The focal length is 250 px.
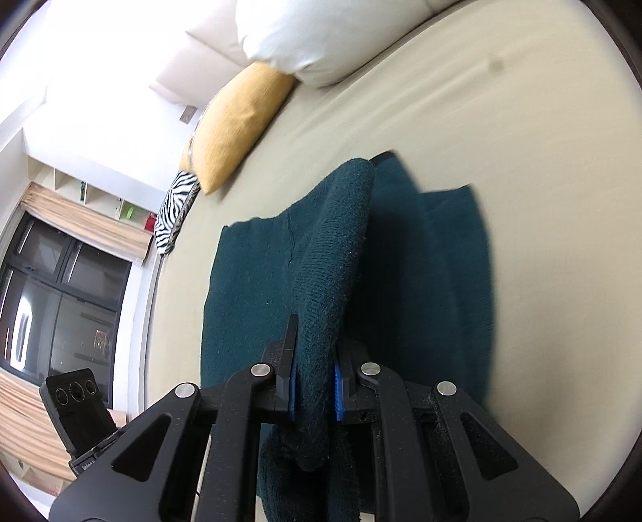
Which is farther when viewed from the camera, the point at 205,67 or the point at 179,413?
the point at 205,67

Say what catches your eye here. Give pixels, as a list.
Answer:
- dark window (60, 297)

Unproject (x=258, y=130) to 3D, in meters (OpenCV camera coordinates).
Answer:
(-0.135, -0.301, 0.520)

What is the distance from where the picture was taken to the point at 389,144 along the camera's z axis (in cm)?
24.5

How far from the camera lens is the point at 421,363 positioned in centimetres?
13.1

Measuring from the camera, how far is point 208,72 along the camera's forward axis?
1298mm

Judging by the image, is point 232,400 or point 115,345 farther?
point 115,345

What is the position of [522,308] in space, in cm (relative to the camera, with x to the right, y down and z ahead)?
(13.3, 3.2, 11.7)

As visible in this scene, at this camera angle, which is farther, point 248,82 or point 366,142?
point 248,82

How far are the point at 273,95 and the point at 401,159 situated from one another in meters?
0.44

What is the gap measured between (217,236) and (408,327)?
1.542 ft

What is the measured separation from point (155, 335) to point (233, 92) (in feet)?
2.75

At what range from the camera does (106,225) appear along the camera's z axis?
2.01 meters

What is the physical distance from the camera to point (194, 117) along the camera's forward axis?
1864 mm

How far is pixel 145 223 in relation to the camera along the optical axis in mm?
2317

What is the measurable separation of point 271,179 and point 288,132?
11.5cm

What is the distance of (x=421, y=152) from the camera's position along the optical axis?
0.692ft

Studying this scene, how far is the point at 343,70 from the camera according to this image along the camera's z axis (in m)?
0.30
